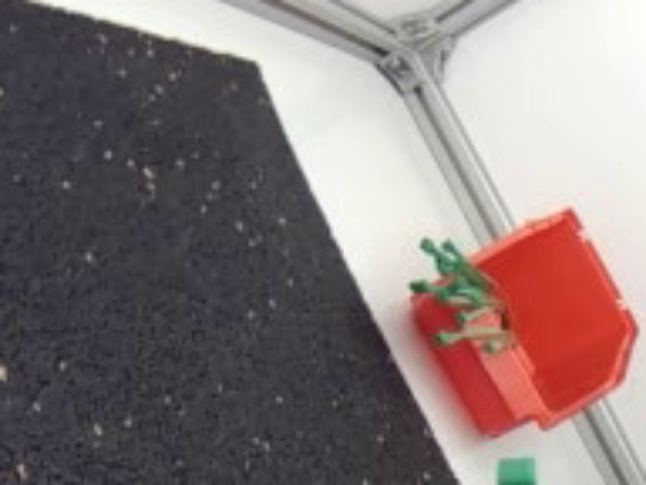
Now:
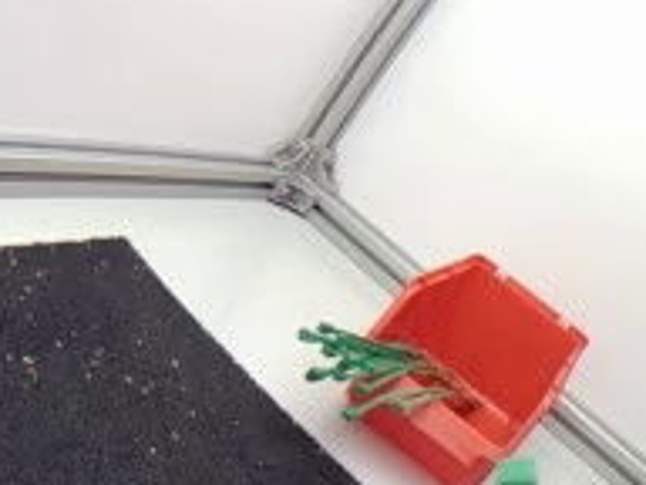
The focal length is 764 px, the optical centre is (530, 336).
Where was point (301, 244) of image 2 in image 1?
[394, 123]
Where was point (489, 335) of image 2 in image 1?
[552, 292]
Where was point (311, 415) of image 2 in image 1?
[388, 317]
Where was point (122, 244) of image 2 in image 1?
[253, 70]
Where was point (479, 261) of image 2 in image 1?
[570, 215]
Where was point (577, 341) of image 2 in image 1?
[627, 327]
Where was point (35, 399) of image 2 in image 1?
[149, 220]
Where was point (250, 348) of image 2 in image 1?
[344, 226]
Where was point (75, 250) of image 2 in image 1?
[209, 61]
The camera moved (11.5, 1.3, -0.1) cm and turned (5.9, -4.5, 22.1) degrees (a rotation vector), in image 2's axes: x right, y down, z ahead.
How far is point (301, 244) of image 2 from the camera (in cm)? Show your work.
Match in image 1: (394, 123)
Lens distortion: too large to triangulate
Depth ≈ 83.6 cm
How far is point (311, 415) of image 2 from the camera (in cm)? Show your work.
Match in image 1: (388, 317)
Lens distortion: too large to triangulate
Depth ≈ 57.3 cm
